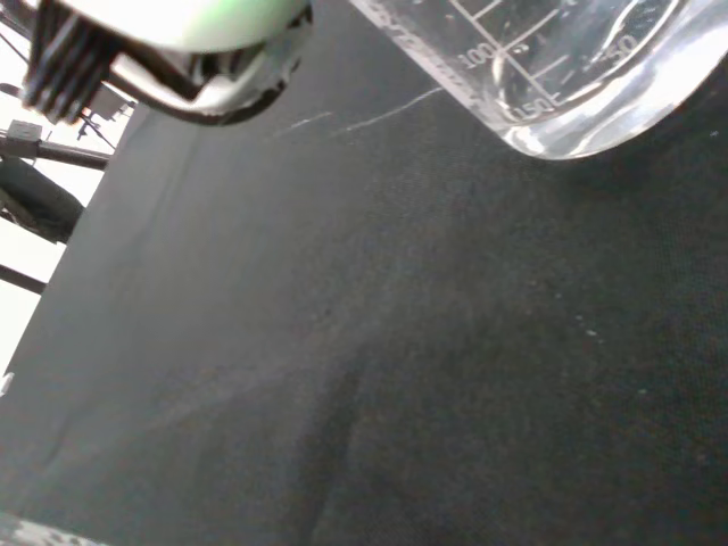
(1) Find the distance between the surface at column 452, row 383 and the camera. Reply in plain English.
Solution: The camera sees the surface at column 452, row 383 at a depth of 6.0 inches.
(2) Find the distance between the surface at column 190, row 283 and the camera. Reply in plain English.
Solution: The camera sees the surface at column 190, row 283 at a depth of 12.8 inches.
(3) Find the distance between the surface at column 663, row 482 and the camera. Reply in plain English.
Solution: The camera sees the surface at column 663, row 482 at a depth of 4.2 inches.
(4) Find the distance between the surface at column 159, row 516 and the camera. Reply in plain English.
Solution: The camera sees the surface at column 159, row 516 at a depth of 9.1 inches.
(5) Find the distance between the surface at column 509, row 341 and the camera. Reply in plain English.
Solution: The camera sees the surface at column 509, row 341 at a depth of 5.8 inches.
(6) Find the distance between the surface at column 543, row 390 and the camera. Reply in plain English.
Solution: The camera sees the surface at column 543, row 390 at a depth of 5.2 inches.
